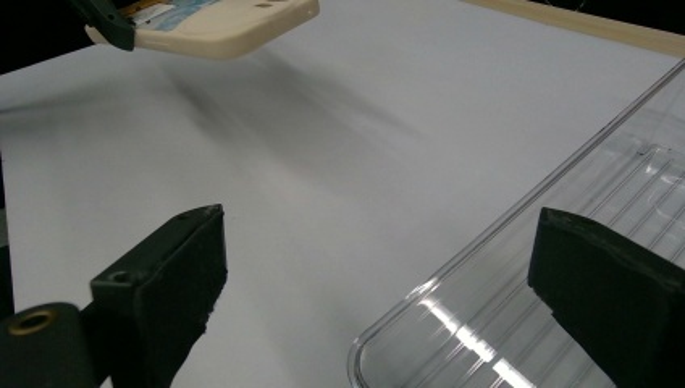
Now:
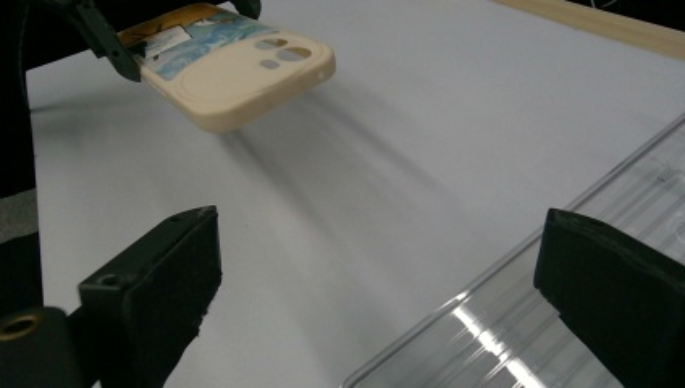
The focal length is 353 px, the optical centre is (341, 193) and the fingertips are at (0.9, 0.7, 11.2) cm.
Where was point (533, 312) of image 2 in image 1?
[511, 305]
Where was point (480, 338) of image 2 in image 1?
[458, 334]
